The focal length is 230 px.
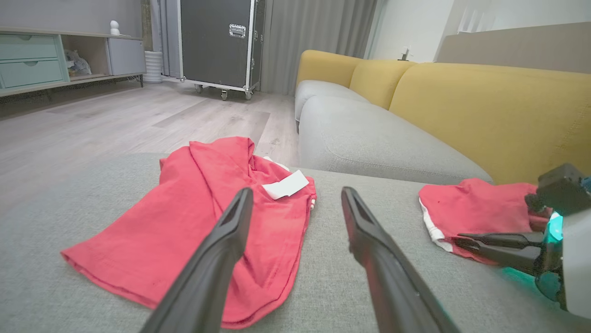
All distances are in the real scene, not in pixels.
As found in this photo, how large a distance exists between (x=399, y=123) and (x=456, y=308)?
985mm

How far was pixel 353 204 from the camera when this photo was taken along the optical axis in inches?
3.70

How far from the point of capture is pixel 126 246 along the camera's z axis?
0.201 metres

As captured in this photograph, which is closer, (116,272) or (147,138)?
(116,272)

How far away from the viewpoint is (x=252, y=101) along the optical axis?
2640 mm

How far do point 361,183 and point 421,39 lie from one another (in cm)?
206.0

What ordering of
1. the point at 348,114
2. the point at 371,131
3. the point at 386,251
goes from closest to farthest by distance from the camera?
the point at 386,251 → the point at 371,131 → the point at 348,114

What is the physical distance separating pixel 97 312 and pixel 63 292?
39 mm

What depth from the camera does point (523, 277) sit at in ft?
0.779

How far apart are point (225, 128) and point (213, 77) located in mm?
1034

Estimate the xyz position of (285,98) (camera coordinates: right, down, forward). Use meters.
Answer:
(-0.147, -1.121, 3.210)

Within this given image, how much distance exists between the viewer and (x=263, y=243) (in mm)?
224

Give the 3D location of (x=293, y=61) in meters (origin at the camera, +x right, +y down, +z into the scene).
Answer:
(-0.030, -1.701, 3.311)

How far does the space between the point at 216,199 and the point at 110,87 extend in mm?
2880

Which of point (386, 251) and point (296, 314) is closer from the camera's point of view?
point (386, 251)

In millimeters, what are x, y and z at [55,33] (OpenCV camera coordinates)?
(-1593, -952, 1378)

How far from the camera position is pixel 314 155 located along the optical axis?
28.91 inches

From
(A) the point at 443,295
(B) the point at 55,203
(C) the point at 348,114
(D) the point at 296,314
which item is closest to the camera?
(D) the point at 296,314

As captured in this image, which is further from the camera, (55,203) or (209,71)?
(209,71)

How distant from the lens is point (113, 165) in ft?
1.168

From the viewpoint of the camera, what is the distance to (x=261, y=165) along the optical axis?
0.330 metres

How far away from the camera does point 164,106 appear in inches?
76.28

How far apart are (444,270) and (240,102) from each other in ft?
8.423
